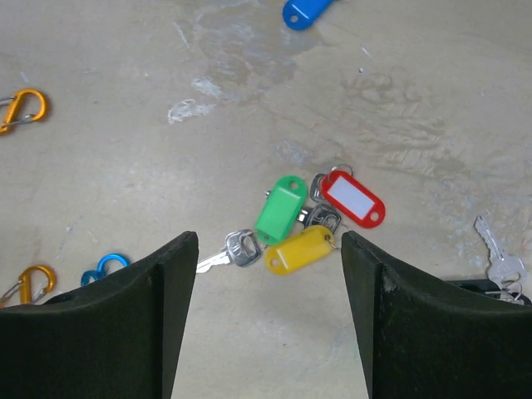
Looking at this image, is the green tag at pixel <285, 201> too wide for a gripper whose fingers open to 1 centimetre? Return a boolean.
Answer: True
Using the silver key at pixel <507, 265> as the anchor, say whether the green tag at pixel <285, 201> is right or left of it in the image.
Answer: left
Measured against the silver key, does the yellow tag at pixel <307, 247> sit left or right in the frame?
Answer: left
If the robot picked up the red tag at pixel <357, 203>, would it need to carry it left or right to reach the silver key?
Answer: right
